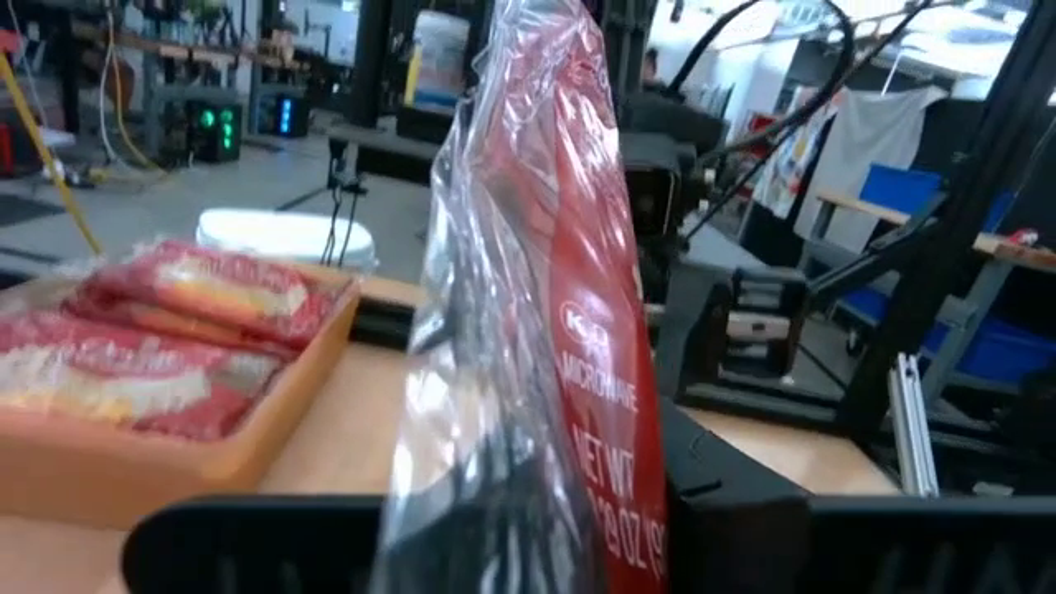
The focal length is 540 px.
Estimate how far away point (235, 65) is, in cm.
443.4
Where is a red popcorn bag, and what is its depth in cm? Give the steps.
Position in the image: (248, 294)
Endpoints: (128, 259), (326, 317)
Span in the image = √((326 − 128)² + (317 − 259)²) = 206 px
Actual span ≈ 15.5 cm
Distance from the camera = focal length × actual span ÷ span in the image = 540 × 15.5 ÷ 206 = 40.6 cm
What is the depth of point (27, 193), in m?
2.864
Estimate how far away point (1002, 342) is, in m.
2.217
